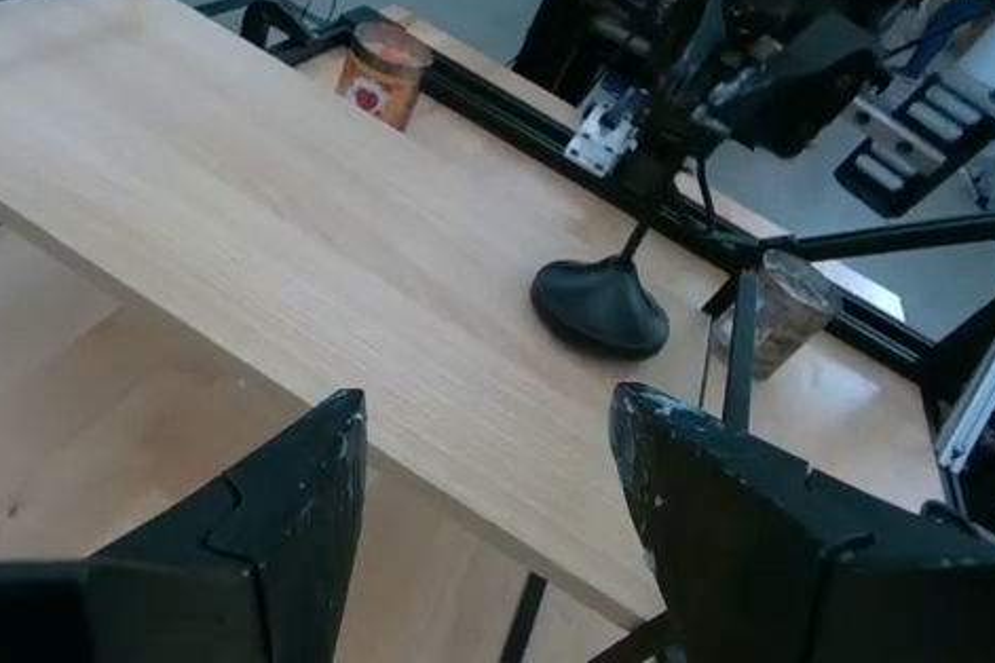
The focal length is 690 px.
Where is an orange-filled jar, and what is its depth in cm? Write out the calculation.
Position in the image: (389, 58)
Endpoints: (348, 59), (419, 85)
Size in pixels = √((419 − 348)² + (85 − 59)²) = 76 px
Physical size ≈ 6.7 cm
Distance = focal length × physical size / size in pixels = 690 × 6.7 / 76 = 60.8 cm
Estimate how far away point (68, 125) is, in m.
0.296
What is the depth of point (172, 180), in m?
0.295
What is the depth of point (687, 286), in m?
0.673
